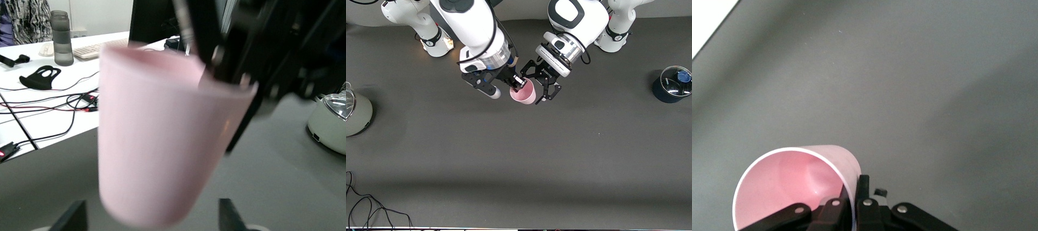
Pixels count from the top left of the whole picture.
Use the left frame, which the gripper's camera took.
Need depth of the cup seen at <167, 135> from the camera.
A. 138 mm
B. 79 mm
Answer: A.
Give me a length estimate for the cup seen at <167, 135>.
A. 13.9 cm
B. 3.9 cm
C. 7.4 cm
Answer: A.
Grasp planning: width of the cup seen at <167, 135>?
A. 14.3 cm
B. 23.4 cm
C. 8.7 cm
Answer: C.
